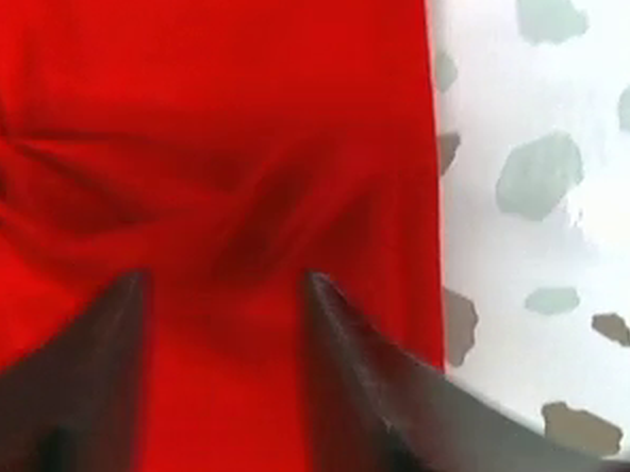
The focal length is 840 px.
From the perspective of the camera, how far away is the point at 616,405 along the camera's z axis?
0.205 meters

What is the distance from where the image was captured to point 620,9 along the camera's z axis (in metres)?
0.174

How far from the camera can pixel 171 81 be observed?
0.183m

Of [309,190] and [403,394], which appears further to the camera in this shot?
[309,190]

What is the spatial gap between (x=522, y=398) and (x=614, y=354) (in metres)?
0.023

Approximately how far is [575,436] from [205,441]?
89 mm

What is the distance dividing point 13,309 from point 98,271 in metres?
0.028

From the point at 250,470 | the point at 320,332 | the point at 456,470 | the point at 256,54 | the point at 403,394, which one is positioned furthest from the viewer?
the point at 250,470

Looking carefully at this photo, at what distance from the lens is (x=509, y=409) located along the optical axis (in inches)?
8.24

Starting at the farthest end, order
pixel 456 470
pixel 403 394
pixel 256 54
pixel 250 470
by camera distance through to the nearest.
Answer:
1. pixel 250 470
2. pixel 256 54
3. pixel 403 394
4. pixel 456 470

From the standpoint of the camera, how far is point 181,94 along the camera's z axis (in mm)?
183

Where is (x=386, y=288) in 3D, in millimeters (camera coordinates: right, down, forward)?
(15, 11, 191)

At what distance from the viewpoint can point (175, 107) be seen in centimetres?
18.4

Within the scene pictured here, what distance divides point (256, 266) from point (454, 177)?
0.161 feet

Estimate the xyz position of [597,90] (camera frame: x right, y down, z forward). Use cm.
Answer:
(5.9, -3.1, 18.0)

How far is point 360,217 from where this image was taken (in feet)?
0.616

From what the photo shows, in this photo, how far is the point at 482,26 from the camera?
17.9cm

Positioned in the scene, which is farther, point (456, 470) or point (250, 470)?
point (250, 470)

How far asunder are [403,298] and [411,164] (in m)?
0.031

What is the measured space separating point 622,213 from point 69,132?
0.410ft

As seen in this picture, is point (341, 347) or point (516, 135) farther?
point (516, 135)

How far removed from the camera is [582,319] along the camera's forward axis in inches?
7.82

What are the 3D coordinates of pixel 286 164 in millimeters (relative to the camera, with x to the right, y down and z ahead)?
(-7, -16, 185)
